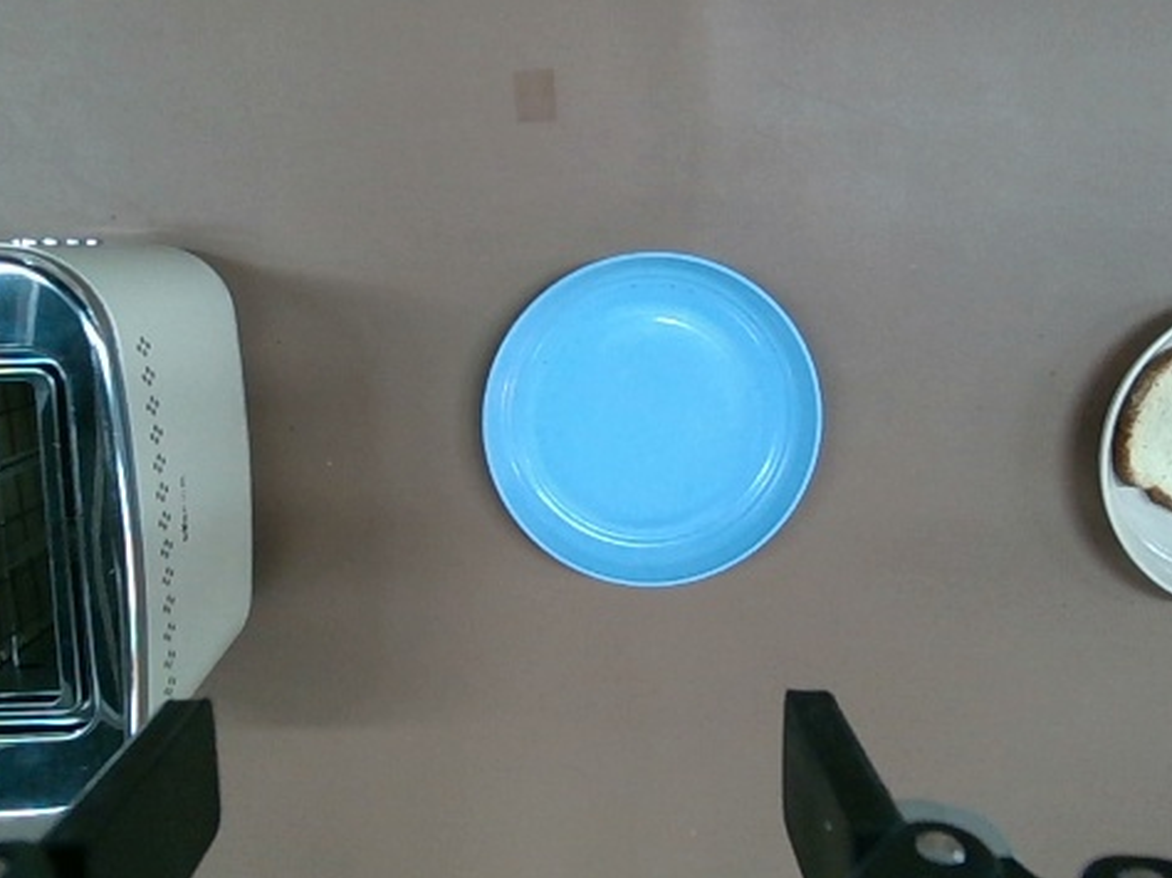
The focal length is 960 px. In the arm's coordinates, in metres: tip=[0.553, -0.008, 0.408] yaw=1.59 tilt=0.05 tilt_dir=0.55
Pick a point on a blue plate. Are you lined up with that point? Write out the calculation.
Blue plate: at (653, 394)
Going straight down, the gripper lands at: (532, 371)
Error right in the picture ≈ 0.072 m
Error up in the picture ≈ -0.015 m
Picture right, in the arm's axes = (cos(yaw), sin(yaw)) = (cos(1.59), sin(1.59)) = (-0.019, 1.000)
Picture up, in the arm's axes = (-sin(yaw), cos(yaw)) = (-1.000, -0.019)
Move = error right × picture right + error up × picture up = 0.072 × (-0.019, 1.000) + (-0.015) × (-1.000, -0.019) = (0.014, 0.072) m
Goal = tip + move = (0.553, -0.008) + (0.014, 0.072) = (0.567, 0.064) m
Length of the move = √(0.014² + 0.072²) = 0.073 m
Lined up (within 0.02 m)? 0.073 ≥ 0.02, so no
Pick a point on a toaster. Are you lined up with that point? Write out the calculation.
Toaster: at (55, 369)
Going straight down, the gripper lands at: (532, 371)
Error right in the picture ≈ -0.192 m
Error up in the picture ≈ 0.031 m
Picture right, in the arm's axes = (cos(yaw), sin(yaw)) = (cos(1.59), sin(1.59)) = (-0.019, 1.000)
Picture up, in the arm's axes = (-sin(yaw), cos(yaw)) = (-1.000, -0.019)
Move = error right × picture right + error up × picture up = -0.192 × (-0.019, 1.000) + 0.031 × (-1.000, -0.019) = (-0.027, -0.193) m
Goal = tip + move = (0.553, -0.008) + (-0.027, -0.193) = (0.526, -0.201) m
Length of the move = √((-0.027)² + (-0.193)²) = 0.195 m
Lined up (within 0.02 m)? 0.195 ≥ 0.02, so no
